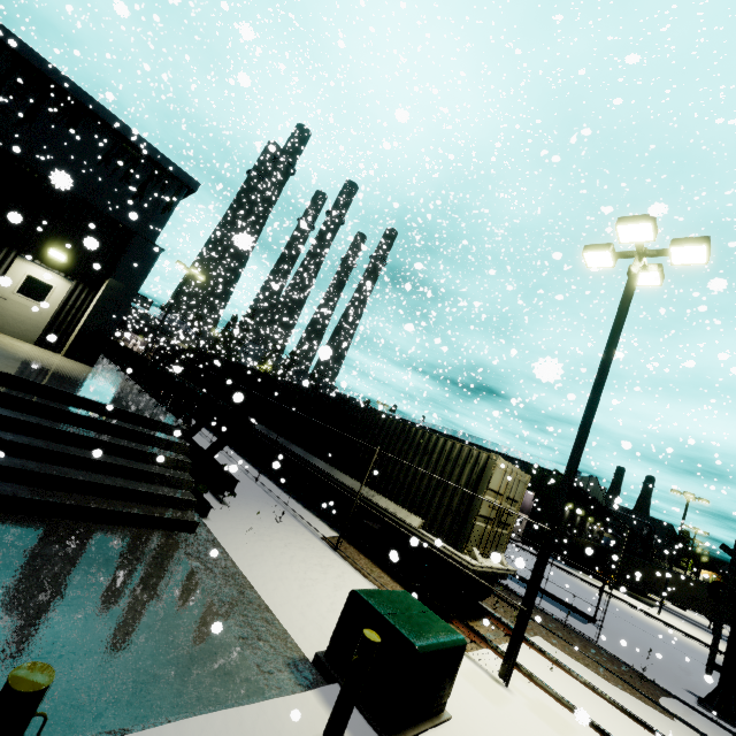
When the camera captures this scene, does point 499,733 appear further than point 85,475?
No

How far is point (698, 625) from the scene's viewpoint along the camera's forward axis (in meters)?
35.3

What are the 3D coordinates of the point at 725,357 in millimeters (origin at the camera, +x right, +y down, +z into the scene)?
(5128, -157, 5285)

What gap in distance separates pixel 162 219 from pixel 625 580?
5357cm

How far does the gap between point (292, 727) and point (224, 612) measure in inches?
79.9

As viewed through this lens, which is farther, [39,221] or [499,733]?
[39,221]

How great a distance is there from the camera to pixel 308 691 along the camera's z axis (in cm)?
454

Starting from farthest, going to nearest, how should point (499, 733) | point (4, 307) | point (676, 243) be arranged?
point (4, 307) → point (676, 243) → point (499, 733)

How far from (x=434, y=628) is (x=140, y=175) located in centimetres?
3286

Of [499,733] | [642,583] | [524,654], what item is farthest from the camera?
[642,583]

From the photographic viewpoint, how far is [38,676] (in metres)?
2.03

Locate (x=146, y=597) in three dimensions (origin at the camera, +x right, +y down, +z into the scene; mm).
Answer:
(-3022, 3132, 5023)

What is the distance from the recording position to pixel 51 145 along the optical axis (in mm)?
23344

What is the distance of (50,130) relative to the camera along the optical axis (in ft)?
76.1

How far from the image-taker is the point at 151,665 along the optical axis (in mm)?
3998

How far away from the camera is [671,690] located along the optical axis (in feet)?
36.5

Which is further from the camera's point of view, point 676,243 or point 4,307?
point 4,307

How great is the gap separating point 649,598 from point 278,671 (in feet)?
200

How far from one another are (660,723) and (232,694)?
1019 centimetres

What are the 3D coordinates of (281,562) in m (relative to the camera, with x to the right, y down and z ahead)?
(-1.94, 4.35, 8.20)

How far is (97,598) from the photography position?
460cm

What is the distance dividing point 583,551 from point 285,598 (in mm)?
44671

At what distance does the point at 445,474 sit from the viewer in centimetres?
1045
